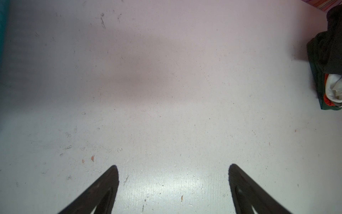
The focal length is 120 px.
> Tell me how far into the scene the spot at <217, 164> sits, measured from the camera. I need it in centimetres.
24.5cm
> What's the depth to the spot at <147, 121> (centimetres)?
20.5cm
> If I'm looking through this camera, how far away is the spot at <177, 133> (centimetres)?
22.1cm
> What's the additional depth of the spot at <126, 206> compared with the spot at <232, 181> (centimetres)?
9.8cm
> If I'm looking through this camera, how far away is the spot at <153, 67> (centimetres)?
21.4cm
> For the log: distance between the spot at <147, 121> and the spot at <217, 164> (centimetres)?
16.6cm
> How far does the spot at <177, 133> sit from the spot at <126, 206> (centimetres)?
13.4cm
